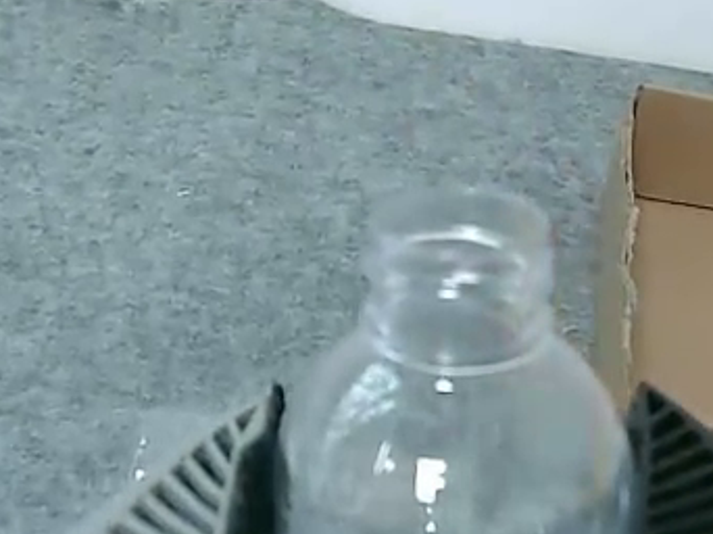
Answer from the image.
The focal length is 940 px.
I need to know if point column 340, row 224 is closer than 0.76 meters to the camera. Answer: Yes
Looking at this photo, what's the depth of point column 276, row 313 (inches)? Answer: Its depth is about 13.8 inches.
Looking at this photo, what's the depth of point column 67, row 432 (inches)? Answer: Around 11.9 inches.
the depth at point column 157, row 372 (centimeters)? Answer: It's 32.4 centimeters away.
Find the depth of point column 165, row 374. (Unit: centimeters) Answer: It's 32.3 centimeters away.
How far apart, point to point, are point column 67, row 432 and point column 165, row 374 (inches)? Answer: Roughly 1.5 inches in a straight line.
